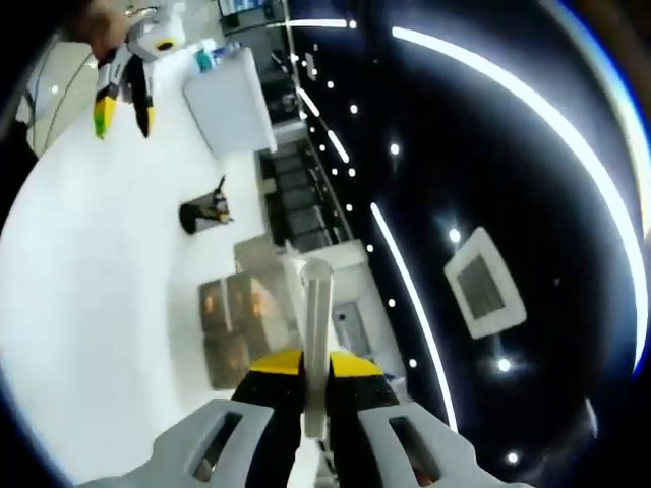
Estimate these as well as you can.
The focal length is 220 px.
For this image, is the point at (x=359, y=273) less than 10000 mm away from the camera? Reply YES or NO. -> YES
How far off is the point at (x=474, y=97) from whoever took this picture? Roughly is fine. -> From the viewpoint of this photo, the point at (x=474, y=97) is 52 in away.
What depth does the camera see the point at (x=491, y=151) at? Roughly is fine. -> From where the picture was taken, the point at (x=491, y=151) is about 57 in away.
